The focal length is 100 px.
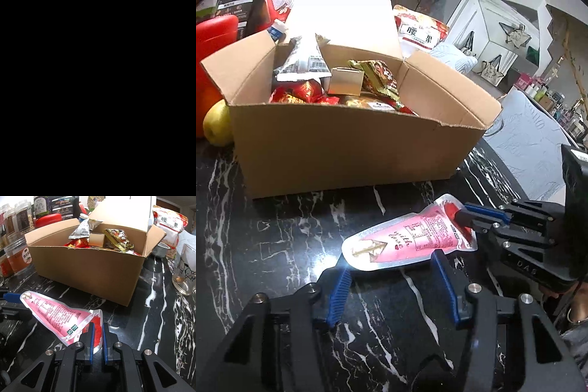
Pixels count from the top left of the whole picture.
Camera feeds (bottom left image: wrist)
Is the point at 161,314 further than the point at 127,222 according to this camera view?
No

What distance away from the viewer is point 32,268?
0.820 ft

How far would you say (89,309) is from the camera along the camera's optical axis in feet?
0.489

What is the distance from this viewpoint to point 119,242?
21.4 centimetres

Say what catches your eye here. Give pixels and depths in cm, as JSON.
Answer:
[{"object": "box", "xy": [88, 274], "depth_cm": 13.4}, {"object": "pouch", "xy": [53, 315], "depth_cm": 11.8}]

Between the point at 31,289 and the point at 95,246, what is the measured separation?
0.196 meters

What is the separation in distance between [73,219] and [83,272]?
278mm

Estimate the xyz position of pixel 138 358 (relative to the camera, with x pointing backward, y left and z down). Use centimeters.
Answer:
(-6.0, -3.3, 5.1)

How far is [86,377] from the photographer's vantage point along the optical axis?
0.267 feet

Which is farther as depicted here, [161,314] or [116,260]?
[161,314]

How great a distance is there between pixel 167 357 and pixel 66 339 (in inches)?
5.75

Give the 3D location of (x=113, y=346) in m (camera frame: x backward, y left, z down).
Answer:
(-0.075, -0.013, 0.045)

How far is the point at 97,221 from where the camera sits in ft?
0.815

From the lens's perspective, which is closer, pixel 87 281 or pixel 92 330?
pixel 92 330

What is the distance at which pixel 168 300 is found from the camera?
0.159m

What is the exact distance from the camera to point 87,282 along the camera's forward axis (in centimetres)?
14.8

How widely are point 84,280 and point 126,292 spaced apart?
0.067m

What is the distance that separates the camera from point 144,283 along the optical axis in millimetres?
191
